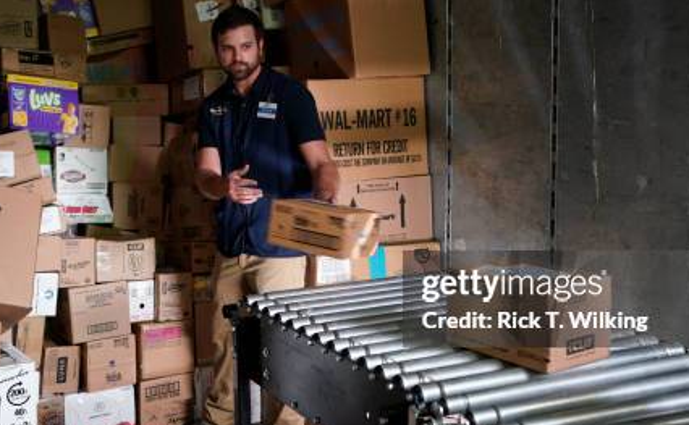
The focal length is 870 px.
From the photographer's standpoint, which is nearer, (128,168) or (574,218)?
(574,218)

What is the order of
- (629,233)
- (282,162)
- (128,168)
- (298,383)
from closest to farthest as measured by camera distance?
(298,383), (629,233), (282,162), (128,168)

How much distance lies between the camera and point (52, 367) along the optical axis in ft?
10.5

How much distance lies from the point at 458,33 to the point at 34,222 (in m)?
1.58

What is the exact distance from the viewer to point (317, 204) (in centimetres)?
200

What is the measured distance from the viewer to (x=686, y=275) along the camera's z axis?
2.26m

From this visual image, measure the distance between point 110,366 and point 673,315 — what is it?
2020mm

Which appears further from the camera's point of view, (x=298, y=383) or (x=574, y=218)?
(x=574, y=218)

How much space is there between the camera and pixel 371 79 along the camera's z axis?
3179 millimetres

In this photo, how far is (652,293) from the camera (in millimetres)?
2369

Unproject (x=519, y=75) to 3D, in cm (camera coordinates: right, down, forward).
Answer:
(56, -44, 278)

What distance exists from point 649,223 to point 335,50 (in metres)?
1.38

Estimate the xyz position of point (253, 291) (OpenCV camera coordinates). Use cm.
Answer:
(-31, 27, 295)

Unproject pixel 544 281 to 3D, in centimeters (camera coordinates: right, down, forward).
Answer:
(33, 11, 144)

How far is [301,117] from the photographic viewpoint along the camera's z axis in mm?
2828

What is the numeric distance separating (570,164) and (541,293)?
125cm

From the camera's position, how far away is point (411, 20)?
3218 mm

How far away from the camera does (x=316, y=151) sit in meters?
2.81

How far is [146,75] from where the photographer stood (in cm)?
399

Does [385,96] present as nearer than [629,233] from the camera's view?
No

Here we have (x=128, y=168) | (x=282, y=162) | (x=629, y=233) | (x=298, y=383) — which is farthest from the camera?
(x=128, y=168)

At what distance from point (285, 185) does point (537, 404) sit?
1.67 metres

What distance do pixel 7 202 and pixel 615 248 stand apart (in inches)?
71.0
